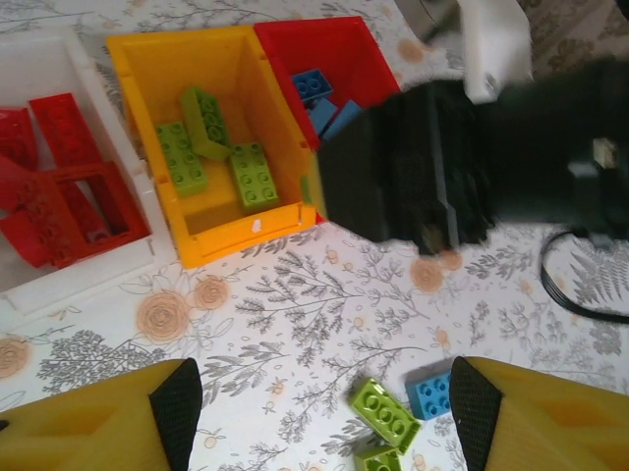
distance camera to the yellow bin near (138,128): 27 cm
depth gap the red bin near (344,49) vs the red bricks near (59,196): 14 cm
closer one (the surface at (15,289), the surface at (70,200)): the surface at (15,289)
the surface at (211,119) z-depth: 35 cm
camera depth of the white bin near (79,285): 26 cm
